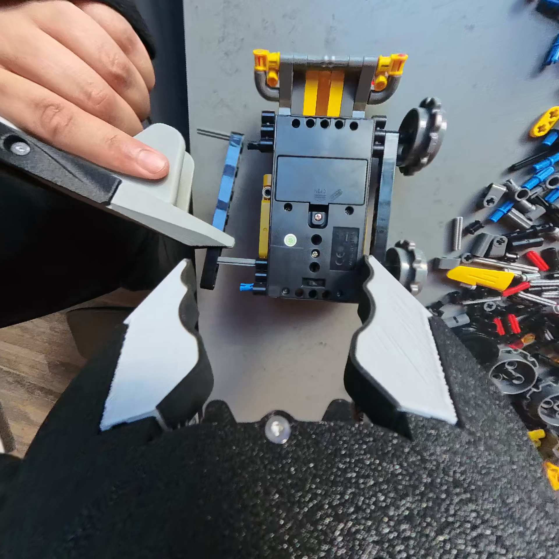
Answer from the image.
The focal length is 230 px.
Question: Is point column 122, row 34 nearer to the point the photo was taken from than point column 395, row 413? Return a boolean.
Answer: false

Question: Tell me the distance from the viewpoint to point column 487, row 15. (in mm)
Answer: 135 mm

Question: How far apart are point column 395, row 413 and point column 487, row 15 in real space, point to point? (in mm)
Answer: 221 mm

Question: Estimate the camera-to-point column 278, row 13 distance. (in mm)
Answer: 160 mm

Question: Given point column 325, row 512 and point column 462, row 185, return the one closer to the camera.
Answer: point column 325, row 512

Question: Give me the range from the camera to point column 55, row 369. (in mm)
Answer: 1602 mm

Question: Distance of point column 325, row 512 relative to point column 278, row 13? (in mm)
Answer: 252 mm

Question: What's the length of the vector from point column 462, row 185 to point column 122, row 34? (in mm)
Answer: 223 mm

